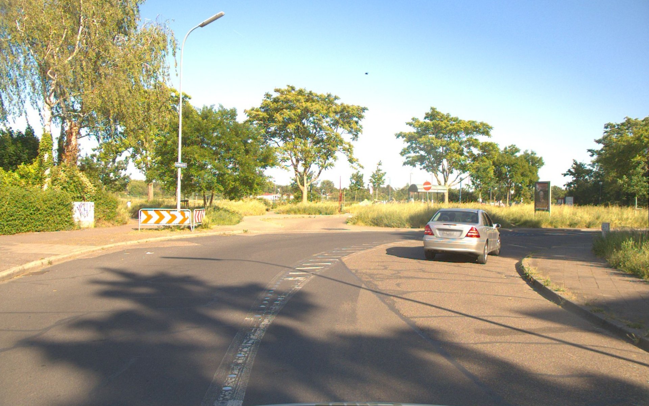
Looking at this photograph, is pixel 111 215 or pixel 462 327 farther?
pixel 111 215

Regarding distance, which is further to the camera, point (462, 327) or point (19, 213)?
point (19, 213)

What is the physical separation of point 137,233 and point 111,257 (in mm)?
7132

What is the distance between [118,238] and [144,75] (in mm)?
10255

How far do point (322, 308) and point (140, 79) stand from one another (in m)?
22.2

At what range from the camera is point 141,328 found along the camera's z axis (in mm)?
6527

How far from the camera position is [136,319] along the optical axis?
7.03 m

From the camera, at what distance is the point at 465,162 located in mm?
64484

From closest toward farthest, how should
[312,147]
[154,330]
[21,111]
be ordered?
[154,330], [21,111], [312,147]

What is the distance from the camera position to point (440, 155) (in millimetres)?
63543

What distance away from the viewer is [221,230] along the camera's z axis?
79.9ft

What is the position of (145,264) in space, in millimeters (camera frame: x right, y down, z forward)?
(-4328, 1449, 12820)

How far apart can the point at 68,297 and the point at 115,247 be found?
9349 millimetres

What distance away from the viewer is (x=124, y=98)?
76.6 feet

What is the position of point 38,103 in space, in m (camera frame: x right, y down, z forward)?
(-14.52, -4.56, 27.23)

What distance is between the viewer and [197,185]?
3214cm

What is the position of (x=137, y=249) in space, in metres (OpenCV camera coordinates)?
(-5.89, 1.44, 16.69)

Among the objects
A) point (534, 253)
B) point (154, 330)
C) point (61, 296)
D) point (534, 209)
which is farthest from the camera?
point (534, 209)

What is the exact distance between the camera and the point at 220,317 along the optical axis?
280 inches

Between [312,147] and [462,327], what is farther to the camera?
[312,147]

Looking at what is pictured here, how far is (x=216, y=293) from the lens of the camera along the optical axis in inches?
353

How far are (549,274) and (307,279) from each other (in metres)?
5.40

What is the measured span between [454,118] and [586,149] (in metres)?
19.1
